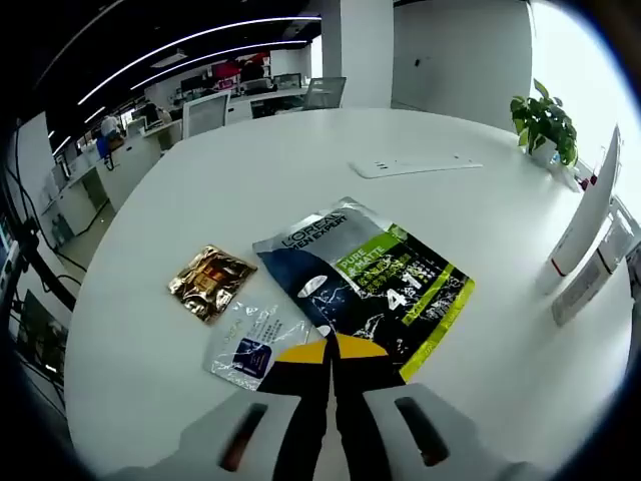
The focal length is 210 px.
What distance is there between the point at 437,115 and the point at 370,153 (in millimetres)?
776

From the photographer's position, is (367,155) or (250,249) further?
(367,155)

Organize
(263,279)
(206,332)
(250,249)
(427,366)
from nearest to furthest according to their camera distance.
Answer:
(427,366) < (206,332) < (263,279) < (250,249)

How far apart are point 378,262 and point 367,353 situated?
0.292 ft

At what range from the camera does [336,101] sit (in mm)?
1581

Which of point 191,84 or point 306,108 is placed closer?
point 306,108

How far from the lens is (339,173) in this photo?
0.279 meters

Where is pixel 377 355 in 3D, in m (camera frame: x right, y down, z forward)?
(0.022, 0.049, 0.079)

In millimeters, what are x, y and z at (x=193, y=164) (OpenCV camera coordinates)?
(-273, -156, 360)

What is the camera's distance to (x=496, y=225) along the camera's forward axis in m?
0.195

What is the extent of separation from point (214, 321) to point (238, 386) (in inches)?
2.02

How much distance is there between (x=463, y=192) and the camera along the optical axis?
0.807 ft

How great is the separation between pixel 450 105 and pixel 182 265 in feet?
10.134

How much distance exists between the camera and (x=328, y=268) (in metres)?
0.159

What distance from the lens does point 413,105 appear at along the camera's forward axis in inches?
99.16

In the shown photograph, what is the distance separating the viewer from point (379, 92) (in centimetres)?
221.5

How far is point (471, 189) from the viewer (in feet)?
0.833
